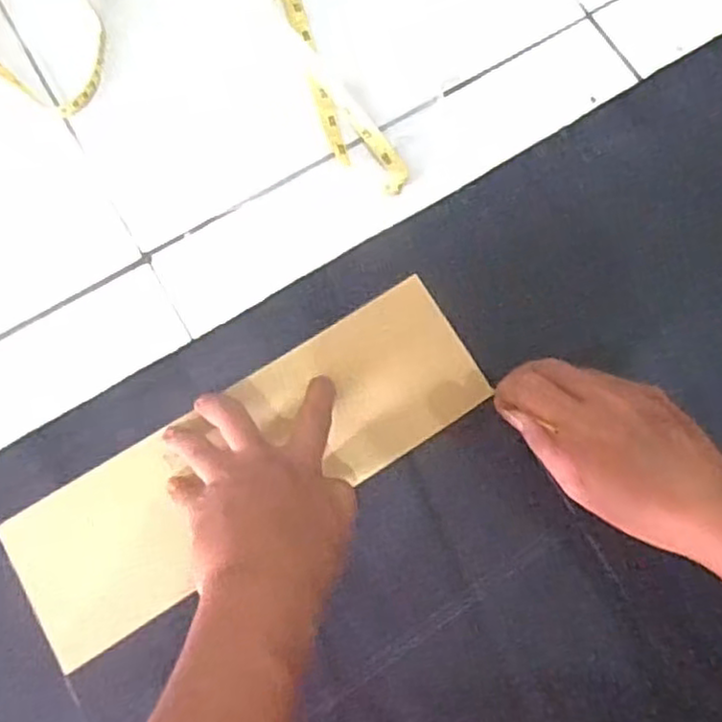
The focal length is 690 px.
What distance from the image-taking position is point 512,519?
0.461m

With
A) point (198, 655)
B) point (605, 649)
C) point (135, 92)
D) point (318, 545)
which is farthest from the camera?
point (135, 92)

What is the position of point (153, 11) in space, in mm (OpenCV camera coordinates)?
(-159, -268, 505)

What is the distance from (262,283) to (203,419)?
0.104m

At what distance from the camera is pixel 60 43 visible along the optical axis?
49.8cm

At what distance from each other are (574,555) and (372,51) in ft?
1.277

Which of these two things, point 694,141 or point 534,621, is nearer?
point 534,621

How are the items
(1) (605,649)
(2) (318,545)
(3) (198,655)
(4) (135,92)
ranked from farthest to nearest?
(4) (135,92) → (1) (605,649) → (2) (318,545) → (3) (198,655)

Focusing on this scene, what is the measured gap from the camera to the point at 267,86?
1.662ft

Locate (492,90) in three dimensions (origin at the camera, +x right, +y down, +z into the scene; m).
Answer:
(0.101, -0.208, 0.513)

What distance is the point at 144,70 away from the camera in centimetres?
50.2

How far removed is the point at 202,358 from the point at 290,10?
0.278m

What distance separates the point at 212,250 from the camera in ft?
1.610

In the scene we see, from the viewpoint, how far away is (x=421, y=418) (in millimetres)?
467

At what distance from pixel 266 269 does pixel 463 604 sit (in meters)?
0.258

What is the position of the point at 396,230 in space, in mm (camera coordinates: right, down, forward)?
(26, -94, 490)

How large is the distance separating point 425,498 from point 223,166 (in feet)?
0.907

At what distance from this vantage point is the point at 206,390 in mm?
472

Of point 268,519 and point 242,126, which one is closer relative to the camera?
point 268,519

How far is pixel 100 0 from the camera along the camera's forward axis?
50.2 cm

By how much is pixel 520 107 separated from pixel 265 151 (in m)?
0.197

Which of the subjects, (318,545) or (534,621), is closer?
(318,545)

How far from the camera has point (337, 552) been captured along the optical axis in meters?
0.369
